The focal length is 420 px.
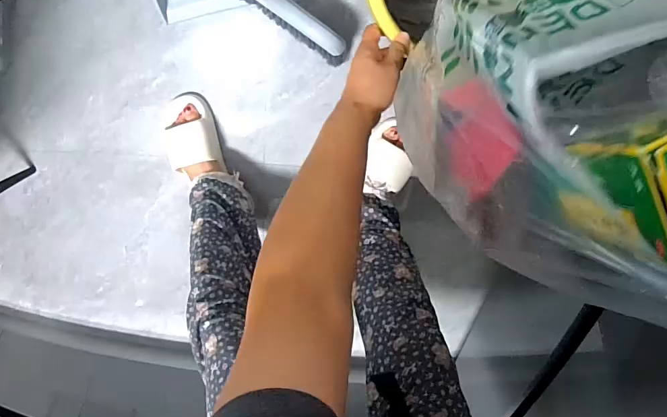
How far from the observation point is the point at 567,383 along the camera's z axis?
1.925 ft

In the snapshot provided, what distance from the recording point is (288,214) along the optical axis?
0.323 m

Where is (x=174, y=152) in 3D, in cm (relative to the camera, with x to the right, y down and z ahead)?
(-33.0, -11.5, 80.3)

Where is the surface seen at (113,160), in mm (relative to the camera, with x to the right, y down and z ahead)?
(-533, -115, 887)

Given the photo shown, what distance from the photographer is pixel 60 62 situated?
0.755 meters

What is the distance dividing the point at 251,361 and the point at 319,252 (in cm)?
9.8

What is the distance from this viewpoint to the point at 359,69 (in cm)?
41.4

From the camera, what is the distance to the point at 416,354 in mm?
534

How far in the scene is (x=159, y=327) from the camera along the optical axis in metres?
1.163

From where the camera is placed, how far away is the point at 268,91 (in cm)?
78.3

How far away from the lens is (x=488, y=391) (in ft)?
2.753

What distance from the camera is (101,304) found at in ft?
3.826

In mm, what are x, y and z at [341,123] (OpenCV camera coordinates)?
(6, -79, 379)
